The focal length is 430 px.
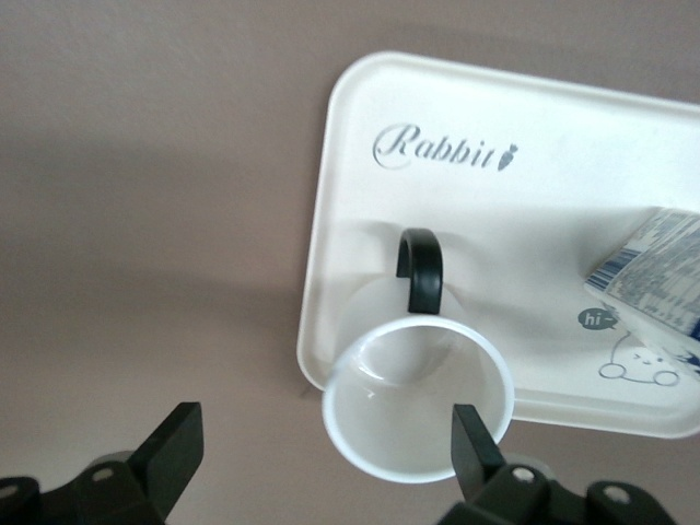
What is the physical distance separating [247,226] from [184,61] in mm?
102

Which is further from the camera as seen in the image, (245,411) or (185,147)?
(245,411)

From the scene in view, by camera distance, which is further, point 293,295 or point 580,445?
point 580,445

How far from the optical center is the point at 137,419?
1.025 ft

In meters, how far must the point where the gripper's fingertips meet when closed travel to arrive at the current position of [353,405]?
0.09

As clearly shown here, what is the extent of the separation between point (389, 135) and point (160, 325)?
7.85 inches

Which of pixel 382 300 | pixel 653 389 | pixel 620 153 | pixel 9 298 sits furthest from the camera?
pixel 653 389

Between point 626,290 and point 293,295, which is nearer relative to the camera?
point 626,290

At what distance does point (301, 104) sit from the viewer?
0.824 feet

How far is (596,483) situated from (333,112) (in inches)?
8.38

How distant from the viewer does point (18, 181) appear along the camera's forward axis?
0.862 feet

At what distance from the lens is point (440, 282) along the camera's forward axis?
205 mm

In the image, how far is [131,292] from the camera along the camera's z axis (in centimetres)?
28.4

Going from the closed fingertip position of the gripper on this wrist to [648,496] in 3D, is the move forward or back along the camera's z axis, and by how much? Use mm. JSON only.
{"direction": "back", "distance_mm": 69}

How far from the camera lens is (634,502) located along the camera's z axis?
0.301 ft

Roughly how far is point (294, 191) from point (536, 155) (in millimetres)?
150

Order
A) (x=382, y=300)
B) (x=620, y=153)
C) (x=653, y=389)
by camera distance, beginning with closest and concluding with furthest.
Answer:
(x=382, y=300) < (x=620, y=153) < (x=653, y=389)

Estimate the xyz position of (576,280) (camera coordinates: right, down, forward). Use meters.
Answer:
(0.148, 0.009, 0.280)

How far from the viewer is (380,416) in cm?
26.0

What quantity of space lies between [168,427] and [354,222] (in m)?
0.17

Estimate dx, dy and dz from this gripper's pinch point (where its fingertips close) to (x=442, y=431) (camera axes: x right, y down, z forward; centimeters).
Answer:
(6.1, 3.2, 7.8)

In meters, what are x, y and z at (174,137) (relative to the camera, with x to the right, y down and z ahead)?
(-0.109, -0.079, 0.256)

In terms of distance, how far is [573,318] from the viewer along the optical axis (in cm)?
28.8

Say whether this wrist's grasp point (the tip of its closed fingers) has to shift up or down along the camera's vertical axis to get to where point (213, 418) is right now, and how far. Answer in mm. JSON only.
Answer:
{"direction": "down", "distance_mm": 50}

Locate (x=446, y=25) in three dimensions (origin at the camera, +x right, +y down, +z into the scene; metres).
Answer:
(0.053, -0.137, 0.239)

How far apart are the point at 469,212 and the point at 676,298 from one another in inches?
4.57

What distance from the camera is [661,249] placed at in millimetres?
238
